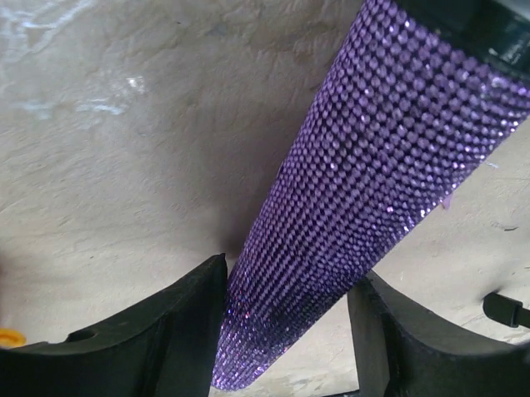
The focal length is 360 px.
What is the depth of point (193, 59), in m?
0.092
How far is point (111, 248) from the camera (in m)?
0.142
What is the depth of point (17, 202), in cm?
11.9
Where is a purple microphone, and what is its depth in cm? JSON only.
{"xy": [436, 85], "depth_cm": 6.3}
